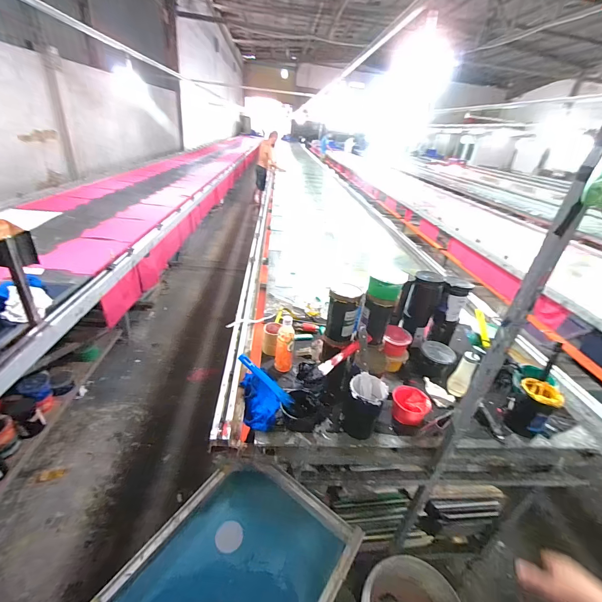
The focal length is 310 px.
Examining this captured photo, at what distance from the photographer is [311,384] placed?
104.2cm

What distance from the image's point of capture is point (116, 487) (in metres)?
1.570

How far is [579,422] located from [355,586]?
99.6cm

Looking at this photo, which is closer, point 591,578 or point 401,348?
point 591,578

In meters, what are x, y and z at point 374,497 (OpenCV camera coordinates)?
(0.321, 0.861, 1.359)

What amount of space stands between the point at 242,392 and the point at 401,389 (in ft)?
1.723

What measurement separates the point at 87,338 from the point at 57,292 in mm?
643

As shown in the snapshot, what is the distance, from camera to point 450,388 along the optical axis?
1.117m

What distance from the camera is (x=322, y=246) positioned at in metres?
2.882

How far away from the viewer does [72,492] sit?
60.60 inches

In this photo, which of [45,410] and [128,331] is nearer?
[45,410]

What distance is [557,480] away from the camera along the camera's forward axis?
1008mm

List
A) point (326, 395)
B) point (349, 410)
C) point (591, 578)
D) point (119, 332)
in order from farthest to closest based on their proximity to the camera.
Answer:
point (119, 332) > point (326, 395) > point (349, 410) > point (591, 578)

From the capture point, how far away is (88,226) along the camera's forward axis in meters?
2.385

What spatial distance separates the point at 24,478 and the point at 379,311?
6.381ft

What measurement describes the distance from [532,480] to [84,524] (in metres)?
1.850

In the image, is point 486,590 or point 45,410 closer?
point 486,590

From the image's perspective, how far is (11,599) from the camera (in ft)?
3.839

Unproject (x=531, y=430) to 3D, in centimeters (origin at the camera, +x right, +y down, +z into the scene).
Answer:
(72.5, 40.8, 97.2)

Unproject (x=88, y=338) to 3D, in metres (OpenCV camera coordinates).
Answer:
(-1.438, 0.252, 2.098)

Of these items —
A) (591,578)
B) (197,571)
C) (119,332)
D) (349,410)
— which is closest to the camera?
(591,578)

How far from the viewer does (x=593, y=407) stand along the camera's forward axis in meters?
1.102

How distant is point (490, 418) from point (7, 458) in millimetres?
2122
